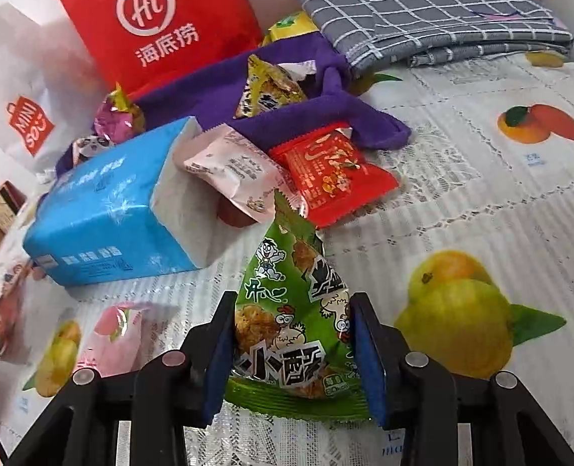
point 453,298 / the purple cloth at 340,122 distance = 13 cm
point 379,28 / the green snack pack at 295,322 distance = 30 cm
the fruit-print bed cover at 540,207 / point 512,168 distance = 3 cm
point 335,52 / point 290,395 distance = 28 cm
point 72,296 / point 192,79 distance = 31 cm
